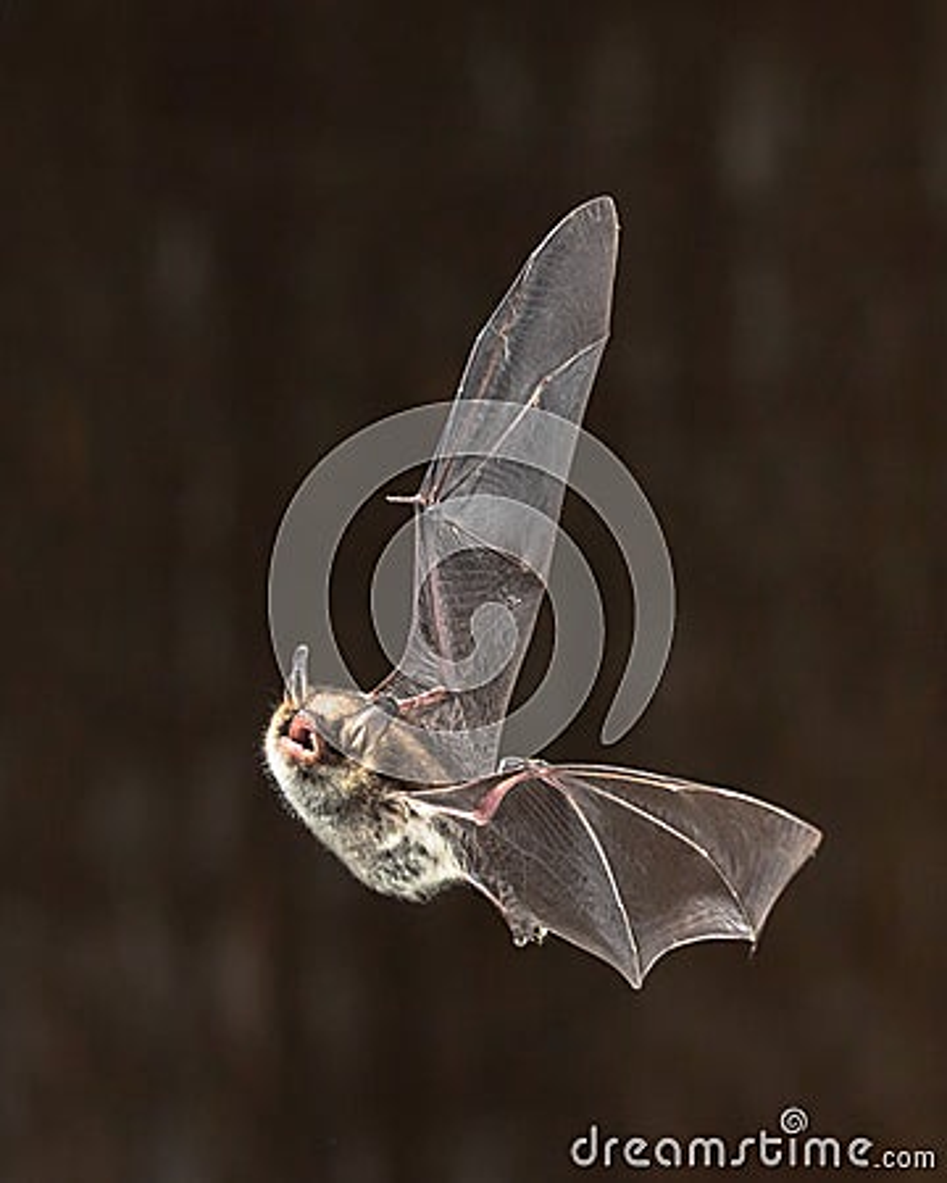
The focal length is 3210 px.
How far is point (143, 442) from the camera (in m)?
0.651
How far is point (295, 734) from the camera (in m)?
0.593
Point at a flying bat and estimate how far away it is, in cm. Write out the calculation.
Position in the image: (469, 663)
Endpoints: (540, 245), (548, 931)
Size in pixels = sqrt((548 - 540)^2 + (931 - 245)^2) = 686 px
Physical size: about 12.5 cm
Distance = focal length * physical size / size in pixels = 3210 * 12.5 / 686 = 58.5 cm
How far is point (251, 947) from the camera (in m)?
0.653
